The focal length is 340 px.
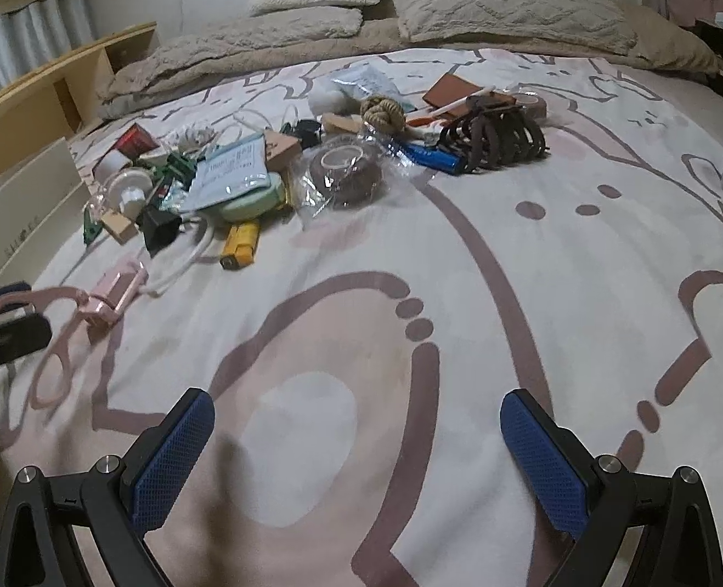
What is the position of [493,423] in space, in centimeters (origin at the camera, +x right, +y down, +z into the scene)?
(4.7, 4.6, 10.7)

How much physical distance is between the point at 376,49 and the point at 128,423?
2.723 ft

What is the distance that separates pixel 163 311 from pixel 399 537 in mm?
168

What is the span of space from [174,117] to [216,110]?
0.460 ft

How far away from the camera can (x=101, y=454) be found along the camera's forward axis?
0.11 m

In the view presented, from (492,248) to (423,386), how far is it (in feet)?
0.29

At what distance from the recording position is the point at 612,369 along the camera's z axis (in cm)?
10.9

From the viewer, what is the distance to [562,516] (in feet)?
0.20

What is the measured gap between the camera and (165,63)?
0.66m

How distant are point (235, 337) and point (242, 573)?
10.6cm

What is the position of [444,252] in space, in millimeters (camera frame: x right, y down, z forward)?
(43, -21, 172)

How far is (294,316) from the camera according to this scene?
0.513 feet

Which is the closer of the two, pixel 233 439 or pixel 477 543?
pixel 477 543

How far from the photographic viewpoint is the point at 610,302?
5.12 inches

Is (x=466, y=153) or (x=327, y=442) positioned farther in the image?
(x=466, y=153)

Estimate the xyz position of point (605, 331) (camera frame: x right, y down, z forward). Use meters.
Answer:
(0.108, 0.017, 0.121)

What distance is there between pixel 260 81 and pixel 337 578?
759 millimetres

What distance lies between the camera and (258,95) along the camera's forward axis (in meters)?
0.51

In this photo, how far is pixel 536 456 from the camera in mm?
79

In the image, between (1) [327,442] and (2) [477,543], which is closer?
(2) [477,543]

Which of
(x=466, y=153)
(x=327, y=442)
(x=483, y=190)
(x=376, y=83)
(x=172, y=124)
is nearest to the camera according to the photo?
(x=327, y=442)

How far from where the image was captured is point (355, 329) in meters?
0.15

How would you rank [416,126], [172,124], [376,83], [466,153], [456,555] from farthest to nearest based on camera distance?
[172,124], [376,83], [416,126], [466,153], [456,555]
